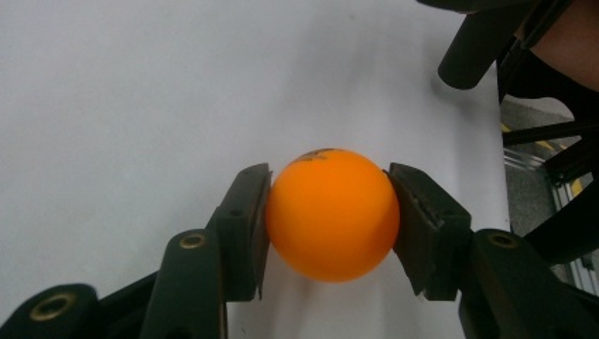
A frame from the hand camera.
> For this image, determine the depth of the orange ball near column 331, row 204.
Around 0.070 m
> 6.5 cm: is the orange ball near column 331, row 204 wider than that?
No
